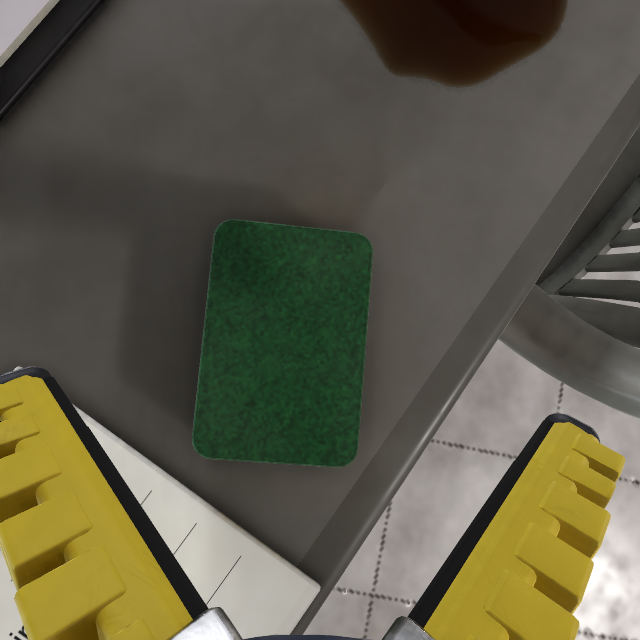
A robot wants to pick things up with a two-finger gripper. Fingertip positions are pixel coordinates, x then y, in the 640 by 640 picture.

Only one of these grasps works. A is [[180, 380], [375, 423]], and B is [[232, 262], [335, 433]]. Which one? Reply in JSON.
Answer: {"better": "A", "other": "too_narrow"}

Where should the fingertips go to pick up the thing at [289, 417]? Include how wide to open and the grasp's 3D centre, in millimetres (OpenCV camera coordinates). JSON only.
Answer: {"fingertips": [[184, 334], [381, 351]], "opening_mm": 88, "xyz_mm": [-16, 10, 208]}

